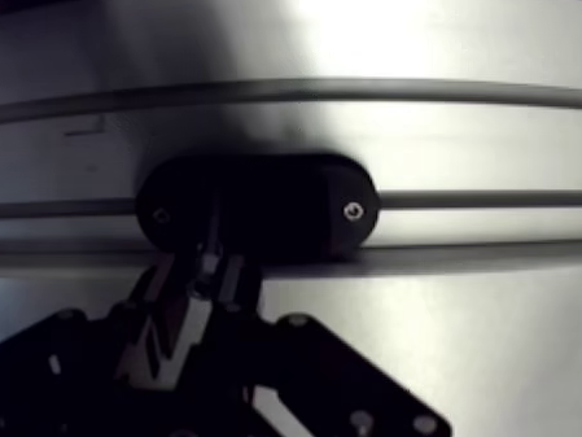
Does point (440,38) appear deeper in the image than point (486,235)? (yes/no) Answer: no
Work out how far point (350,337) is from the camera's viewpoint. Give it in meters. Answer: 0.238 m
How far are point (523,295) and point (350,337) from each other, in meters? Answer: 0.090 m
Estimate the true distance between point (486,235) and point (440,38). Give it in meters. Answer: 0.097 m
Depth of point (123,189) from the viewer, in meters? Answer: 0.213 m
What's the range from the camera to point (14,324), in meters? Answer: 0.243 m
what depth is point (523,295) at
Give it in meters. Answer: 0.227 m
